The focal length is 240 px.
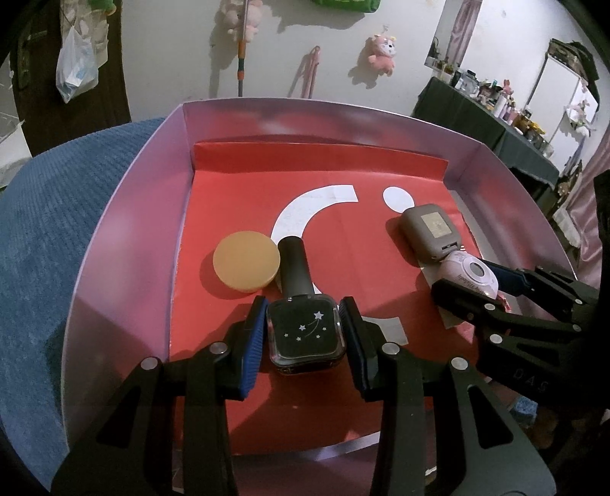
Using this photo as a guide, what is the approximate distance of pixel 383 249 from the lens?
16.6 cm

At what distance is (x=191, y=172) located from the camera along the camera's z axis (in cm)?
17.4

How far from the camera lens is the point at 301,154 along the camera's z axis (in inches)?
7.36

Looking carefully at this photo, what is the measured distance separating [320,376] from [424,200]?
185 mm

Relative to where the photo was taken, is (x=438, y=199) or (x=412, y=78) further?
(x=412, y=78)

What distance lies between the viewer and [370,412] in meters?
0.10

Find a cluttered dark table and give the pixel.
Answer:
(492,122)

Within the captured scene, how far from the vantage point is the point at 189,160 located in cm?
16.6

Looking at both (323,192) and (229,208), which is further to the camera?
(323,192)

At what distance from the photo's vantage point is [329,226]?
17.1cm

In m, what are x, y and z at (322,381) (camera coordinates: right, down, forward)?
(0.010, 0.071, 0.106)

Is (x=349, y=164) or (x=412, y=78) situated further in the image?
(x=412, y=78)

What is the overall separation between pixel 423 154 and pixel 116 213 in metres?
0.25

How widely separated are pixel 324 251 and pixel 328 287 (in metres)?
0.03

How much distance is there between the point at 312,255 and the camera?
0.15 m

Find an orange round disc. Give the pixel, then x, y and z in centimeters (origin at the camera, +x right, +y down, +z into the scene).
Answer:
[246,267], at (-3.0, 1.3, 12.4)

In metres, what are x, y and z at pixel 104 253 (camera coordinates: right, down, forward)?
(-0.074, 0.004, 0.065)

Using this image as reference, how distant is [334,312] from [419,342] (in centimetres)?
7.0

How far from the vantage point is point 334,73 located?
105.5 centimetres
